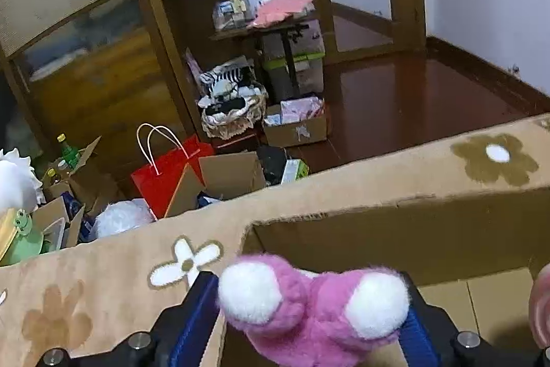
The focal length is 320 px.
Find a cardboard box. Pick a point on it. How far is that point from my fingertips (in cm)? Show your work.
Where the fingertips would meet: at (303, 278), depth ≈ 13.1 cm
Cardboard box: at (229, 176), depth ≈ 79.9 cm
Forward = object depth − fingertip depth = 79.9 − 13.1 = 66.8 cm
Right of the fingertips ≈ -19.0 cm
Down from the fingertips ≈ -8.4 cm
Distance = √(forward² + right² + down²) = √(66.8² + (-19.0)² + (-8.4)²) = 70.0 cm
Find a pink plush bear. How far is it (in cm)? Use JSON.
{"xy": [315, 325], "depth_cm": 10.0}
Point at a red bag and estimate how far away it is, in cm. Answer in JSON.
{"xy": [158, 178], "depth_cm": 74.5}
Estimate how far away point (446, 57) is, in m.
1.788
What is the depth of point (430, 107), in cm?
137.7
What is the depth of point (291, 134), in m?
1.170
